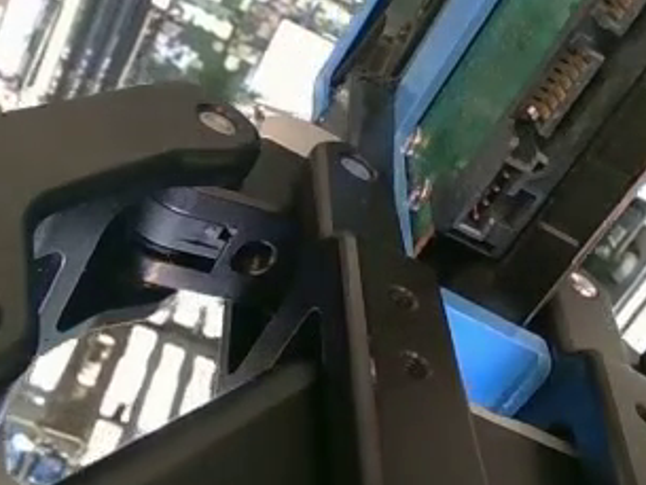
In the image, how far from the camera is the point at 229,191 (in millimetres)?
109

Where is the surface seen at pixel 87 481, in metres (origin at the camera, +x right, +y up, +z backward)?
(-0.019, -0.019, -0.070)

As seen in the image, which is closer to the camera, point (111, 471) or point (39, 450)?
point (111, 471)

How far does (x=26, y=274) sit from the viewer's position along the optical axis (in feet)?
0.257

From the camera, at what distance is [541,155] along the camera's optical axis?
4.41 inches

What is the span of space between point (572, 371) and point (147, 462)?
0.058 m

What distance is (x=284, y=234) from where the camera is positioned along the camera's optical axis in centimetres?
11.3

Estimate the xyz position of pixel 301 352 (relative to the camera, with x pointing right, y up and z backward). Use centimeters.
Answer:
(-0.2, -1.3, -9.8)

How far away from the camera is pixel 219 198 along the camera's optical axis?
4.22 inches

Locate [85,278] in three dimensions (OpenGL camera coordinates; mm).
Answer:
(-29, -4, -107)

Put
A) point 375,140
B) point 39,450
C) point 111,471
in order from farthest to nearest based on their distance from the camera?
1. point 39,450
2. point 375,140
3. point 111,471

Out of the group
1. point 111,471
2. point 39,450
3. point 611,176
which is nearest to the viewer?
point 111,471

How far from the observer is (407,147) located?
0.451ft

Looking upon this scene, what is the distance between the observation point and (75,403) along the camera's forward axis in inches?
18.40

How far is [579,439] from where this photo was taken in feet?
0.324

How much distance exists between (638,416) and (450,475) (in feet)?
0.106

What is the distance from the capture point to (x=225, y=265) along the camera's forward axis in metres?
0.113

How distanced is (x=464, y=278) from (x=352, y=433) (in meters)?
0.050

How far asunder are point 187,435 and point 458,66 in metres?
0.081

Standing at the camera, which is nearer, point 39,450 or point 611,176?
point 611,176

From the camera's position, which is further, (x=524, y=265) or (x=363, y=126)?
(x=363, y=126)

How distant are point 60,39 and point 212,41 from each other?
8.0 cm

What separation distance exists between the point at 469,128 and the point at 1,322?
7.3 cm
